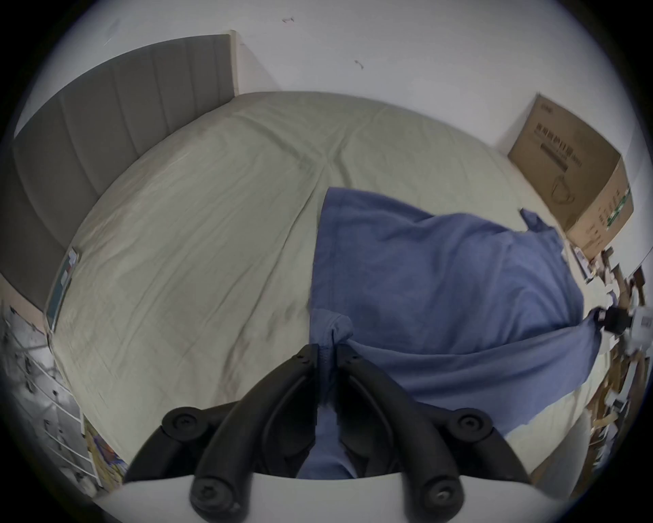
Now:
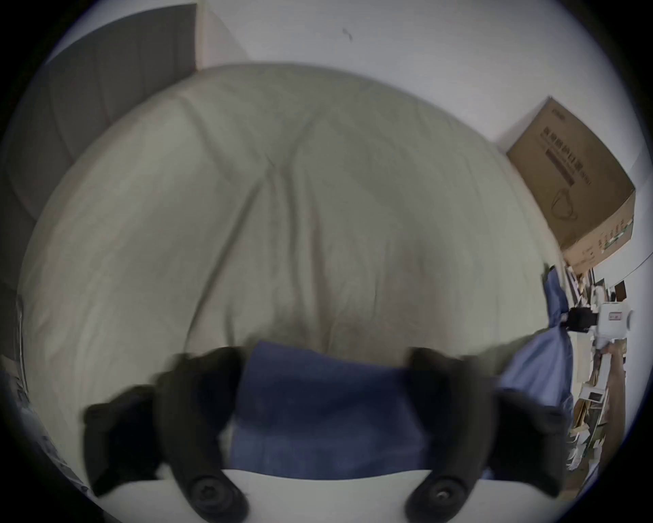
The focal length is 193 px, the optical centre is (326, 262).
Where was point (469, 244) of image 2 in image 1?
[454, 201]
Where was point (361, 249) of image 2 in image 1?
[382, 194]
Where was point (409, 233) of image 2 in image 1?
[410, 190]
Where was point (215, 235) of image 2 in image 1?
[303, 184]
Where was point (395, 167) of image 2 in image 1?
[401, 160]
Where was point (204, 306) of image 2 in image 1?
[301, 209]
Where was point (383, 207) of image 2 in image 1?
[394, 178]
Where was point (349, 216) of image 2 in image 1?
[374, 181]
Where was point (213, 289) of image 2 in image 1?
[306, 203]
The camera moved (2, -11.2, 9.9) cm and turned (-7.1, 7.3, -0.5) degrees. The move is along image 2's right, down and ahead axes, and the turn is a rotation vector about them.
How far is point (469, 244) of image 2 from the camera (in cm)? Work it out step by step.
Same point in image 1: (454, 201)
Lens distortion: too large to triangulate
Depth ≈ 17.4 cm
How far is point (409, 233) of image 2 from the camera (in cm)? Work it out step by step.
Same point in image 1: (410, 190)
Lens distortion: too large to triangulate
Depth ≈ 15.8 cm
